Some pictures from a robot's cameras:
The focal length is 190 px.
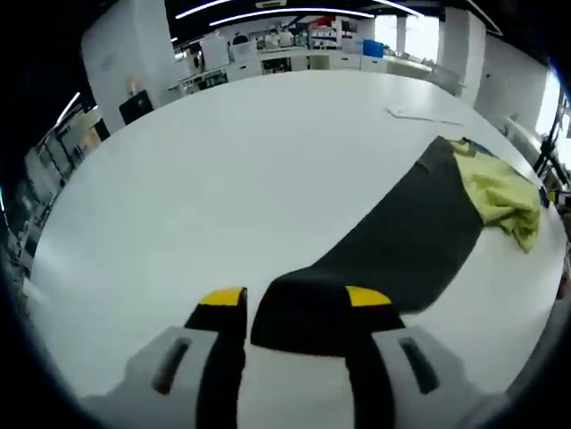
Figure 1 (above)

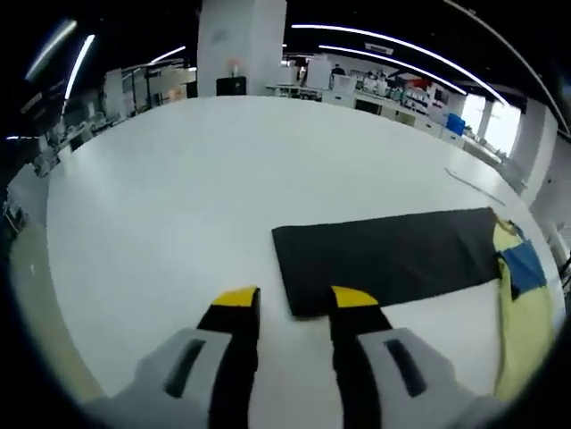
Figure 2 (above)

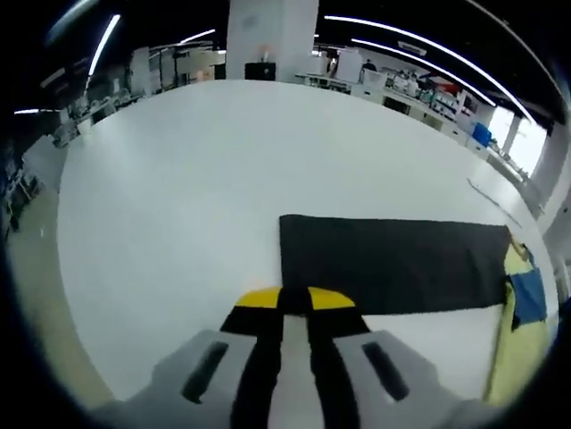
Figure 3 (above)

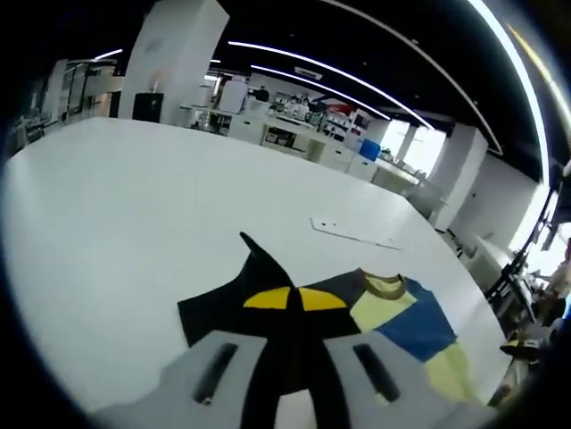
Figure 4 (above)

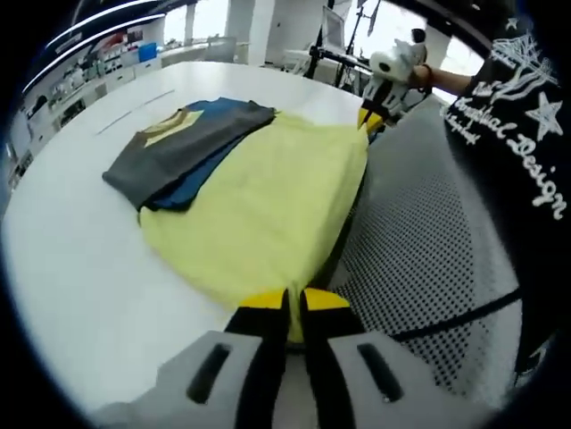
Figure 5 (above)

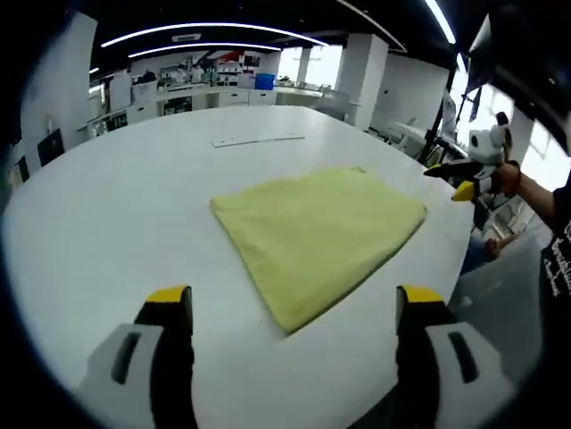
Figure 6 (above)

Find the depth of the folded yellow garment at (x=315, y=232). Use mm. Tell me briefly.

Approximately 264 mm.

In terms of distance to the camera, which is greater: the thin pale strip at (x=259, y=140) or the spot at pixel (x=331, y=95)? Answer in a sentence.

That's the spot at pixel (x=331, y=95).

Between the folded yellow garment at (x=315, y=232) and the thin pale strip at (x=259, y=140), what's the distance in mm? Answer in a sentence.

They're about 376 mm apart.

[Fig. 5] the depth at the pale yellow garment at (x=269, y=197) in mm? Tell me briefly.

207 mm or so.

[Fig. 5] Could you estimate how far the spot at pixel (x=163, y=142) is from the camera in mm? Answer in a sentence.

It's 237 mm away.

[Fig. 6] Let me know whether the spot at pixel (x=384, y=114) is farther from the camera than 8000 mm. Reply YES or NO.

NO

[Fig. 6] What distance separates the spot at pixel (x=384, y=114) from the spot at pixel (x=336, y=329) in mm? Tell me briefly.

Estimated: 5119 mm.

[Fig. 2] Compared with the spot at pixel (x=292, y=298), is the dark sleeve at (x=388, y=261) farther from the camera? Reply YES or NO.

YES

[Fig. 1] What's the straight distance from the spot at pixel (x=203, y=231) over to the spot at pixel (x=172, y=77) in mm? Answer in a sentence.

The distance is about 2473 mm.

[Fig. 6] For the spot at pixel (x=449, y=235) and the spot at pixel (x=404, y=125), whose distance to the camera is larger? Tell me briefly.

The spot at pixel (x=404, y=125), by depth.

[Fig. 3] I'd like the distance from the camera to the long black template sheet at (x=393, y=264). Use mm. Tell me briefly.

Maybe 153 mm.

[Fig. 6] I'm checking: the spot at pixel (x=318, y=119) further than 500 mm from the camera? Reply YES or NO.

YES

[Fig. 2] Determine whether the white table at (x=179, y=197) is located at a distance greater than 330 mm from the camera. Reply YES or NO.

NO

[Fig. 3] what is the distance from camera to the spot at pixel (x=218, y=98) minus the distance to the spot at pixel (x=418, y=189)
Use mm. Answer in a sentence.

The spot at pixel (x=218, y=98) is 349 mm farther back.

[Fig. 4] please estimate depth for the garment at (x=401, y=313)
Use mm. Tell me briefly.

Maybe 264 mm.

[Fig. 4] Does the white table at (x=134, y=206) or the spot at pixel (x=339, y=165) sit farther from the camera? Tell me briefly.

Probably the spot at pixel (x=339, y=165).

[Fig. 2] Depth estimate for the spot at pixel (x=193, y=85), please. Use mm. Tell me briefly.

2423 mm, roughly.

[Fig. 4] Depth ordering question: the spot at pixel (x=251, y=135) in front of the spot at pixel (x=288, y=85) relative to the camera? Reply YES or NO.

YES

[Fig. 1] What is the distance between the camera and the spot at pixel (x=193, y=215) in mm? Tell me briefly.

Depth: 214 mm.

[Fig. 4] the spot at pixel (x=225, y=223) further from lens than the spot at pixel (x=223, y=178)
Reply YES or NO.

NO

